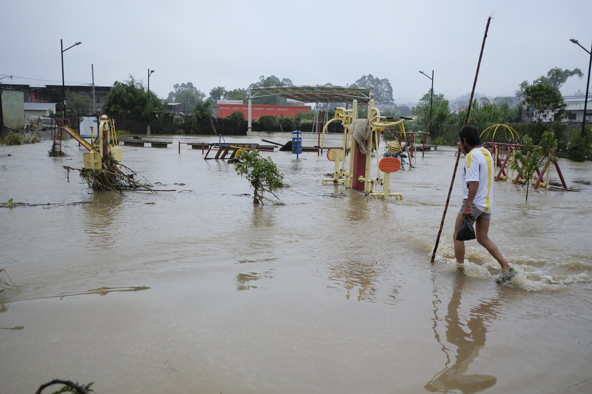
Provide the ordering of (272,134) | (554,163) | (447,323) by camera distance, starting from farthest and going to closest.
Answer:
(272,134) > (554,163) > (447,323)

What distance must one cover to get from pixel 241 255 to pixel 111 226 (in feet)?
8.60

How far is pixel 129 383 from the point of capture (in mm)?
2477

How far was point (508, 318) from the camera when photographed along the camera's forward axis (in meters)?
3.56

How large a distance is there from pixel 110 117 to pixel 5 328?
4374cm

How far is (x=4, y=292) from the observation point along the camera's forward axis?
372 centimetres

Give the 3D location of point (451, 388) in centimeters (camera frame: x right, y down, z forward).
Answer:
(96, 119, 256)

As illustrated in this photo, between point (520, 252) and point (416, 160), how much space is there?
1946 centimetres

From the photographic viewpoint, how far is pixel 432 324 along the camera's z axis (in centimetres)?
339

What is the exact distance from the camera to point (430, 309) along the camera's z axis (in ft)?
12.1

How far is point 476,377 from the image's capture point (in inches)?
106

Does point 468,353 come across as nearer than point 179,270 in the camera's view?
Yes

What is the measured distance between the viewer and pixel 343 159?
12664 millimetres

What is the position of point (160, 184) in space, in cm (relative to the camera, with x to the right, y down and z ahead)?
(-373, -36, 1138)

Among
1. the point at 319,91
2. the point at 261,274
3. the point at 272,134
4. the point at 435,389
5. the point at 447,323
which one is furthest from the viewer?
the point at 272,134

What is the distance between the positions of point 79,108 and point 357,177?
5138 centimetres

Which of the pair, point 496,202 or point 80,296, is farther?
point 496,202

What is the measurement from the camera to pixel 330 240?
6055 millimetres

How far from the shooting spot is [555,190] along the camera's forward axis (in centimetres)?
1234

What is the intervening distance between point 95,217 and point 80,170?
3069mm

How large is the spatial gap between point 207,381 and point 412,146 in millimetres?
23298

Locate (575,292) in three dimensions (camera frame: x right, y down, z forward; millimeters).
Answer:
(2818, 970, 4164)

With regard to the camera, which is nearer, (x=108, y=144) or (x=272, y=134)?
(x=108, y=144)
